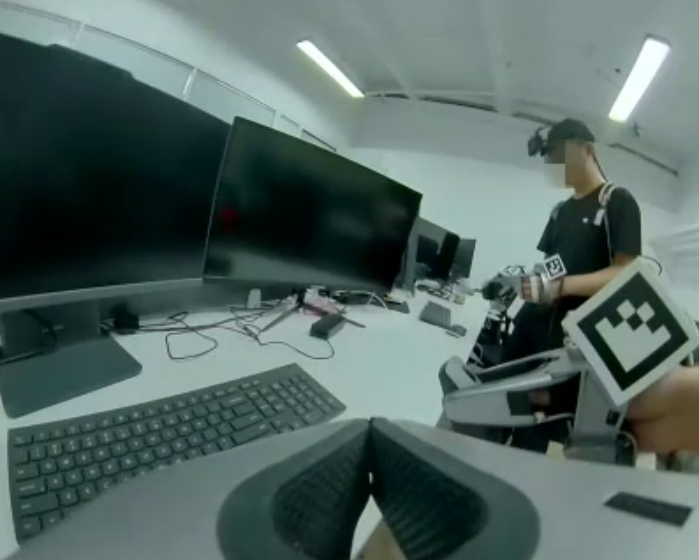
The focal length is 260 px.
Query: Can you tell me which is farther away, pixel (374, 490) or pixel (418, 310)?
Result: Pixel (418, 310), by depth.
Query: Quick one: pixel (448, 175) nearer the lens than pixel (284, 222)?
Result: No
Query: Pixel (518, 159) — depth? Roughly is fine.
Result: Estimated at 3.1 m.
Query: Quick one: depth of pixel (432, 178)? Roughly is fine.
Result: Depth: 3.6 m.
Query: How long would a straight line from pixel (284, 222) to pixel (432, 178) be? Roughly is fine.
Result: Best guess: 3.6 m.
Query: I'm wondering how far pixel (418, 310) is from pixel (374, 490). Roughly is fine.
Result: approx 1.2 m
